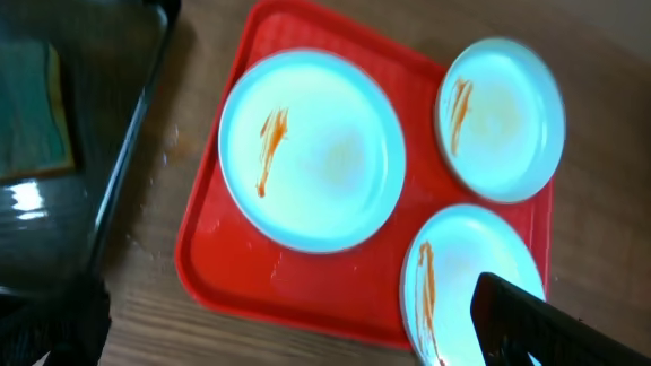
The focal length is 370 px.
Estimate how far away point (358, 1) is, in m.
0.40
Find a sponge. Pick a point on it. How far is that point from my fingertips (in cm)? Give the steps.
Where the fingertips would meet: at (286, 293), depth ≈ 9.5 cm
Sponge: at (15, 112), depth ≈ 24.5 cm
Ahead = object depth - fingertip depth = 24.5 - 9.5 = 15.0 cm
Right of the fingertips ≈ -18.4 cm
Down from the fingertips ≈ -6.8 cm
Straight-line distance = √(ahead² + right² + down²) = √(15.0² + (-18.4)² + (-6.8)²) = 24.7 cm
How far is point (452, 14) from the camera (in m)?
0.45
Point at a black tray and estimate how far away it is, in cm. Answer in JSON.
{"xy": [145, 118], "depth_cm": 30.3}
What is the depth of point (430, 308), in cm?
35.9
